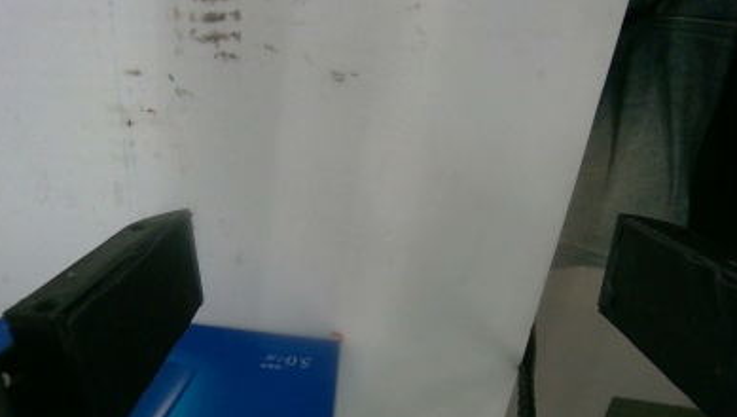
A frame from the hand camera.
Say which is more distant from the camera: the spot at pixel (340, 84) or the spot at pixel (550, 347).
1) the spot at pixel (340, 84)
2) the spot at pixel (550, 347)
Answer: 2)
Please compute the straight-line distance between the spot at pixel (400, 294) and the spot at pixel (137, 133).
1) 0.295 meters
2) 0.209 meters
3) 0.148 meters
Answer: 2)
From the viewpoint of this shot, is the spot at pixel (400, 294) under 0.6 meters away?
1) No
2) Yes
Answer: 2)
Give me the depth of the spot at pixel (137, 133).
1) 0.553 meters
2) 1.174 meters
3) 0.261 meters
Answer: 3)
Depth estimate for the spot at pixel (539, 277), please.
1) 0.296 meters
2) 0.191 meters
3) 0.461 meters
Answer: 1)
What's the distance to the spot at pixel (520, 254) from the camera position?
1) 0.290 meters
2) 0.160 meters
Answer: 1)
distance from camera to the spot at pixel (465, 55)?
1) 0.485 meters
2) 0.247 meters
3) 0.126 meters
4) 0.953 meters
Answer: 2)
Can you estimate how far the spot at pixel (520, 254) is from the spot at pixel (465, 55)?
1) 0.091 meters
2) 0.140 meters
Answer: 2)
